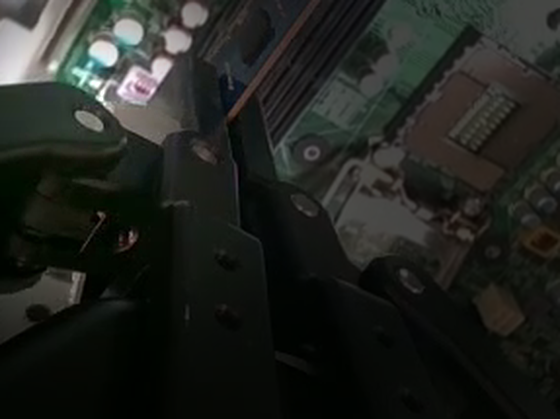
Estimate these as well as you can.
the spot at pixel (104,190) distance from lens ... 107 millimeters
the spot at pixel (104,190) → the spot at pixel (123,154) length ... 9 millimeters
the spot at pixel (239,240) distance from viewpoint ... 100 millimeters
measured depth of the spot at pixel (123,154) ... 114 millimeters
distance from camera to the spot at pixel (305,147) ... 241 millimeters
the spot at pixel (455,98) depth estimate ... 235 millimeters
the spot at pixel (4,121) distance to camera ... 95 millimeters
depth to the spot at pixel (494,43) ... 223 millimeters
